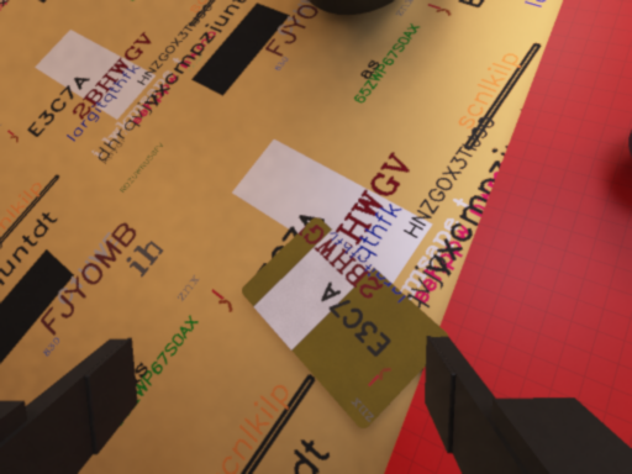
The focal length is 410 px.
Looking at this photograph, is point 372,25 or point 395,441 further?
point 372,25

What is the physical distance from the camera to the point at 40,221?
9.94 inches

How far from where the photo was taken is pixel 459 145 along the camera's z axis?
20.9 centimetres

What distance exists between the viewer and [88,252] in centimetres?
23.6

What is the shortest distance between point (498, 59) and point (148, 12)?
0.243 m

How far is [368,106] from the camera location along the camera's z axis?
0.229 metres

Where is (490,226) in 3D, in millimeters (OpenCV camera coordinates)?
(80, -5, 188)

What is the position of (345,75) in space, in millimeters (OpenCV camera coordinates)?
(17, -94, 240)

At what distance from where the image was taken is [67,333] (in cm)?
22.1

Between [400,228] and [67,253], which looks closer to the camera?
[400,228]

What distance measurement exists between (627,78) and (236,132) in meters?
0.203

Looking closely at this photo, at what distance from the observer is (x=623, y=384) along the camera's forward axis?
0.156 metres

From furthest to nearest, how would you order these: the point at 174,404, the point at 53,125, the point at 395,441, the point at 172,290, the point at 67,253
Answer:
1. the point at 53,125
2. the point at 67,253
3. the point at 172,290
4. the point at 174,404
5. the point at 395,441

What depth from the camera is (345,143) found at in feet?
0.734

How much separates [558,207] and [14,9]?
0.428 metres

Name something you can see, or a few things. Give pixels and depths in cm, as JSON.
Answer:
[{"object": "card", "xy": [342, 320], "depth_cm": 18.7}]

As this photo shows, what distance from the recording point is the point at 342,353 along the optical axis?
0.182m

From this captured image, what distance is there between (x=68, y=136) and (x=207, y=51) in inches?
4.28
